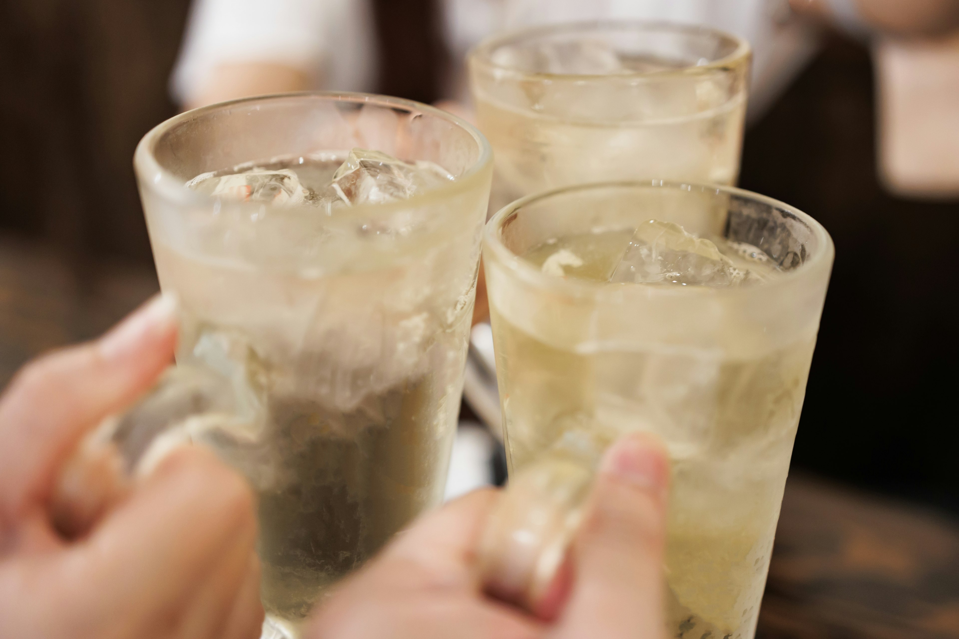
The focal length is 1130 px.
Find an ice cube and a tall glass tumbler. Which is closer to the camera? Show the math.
Ice cube: pixel (675, 259), depth ≈ 27.7 cm
Tall glass tumbler: pixel (611, 103), depth ≈ 36.1 cm
Depths: 27.7 < 36.1
Closer: ice cube
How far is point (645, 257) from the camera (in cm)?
27.7
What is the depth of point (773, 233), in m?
0.277
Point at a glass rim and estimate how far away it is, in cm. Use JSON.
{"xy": [372, 209], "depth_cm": 23.8}
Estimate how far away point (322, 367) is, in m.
0.254
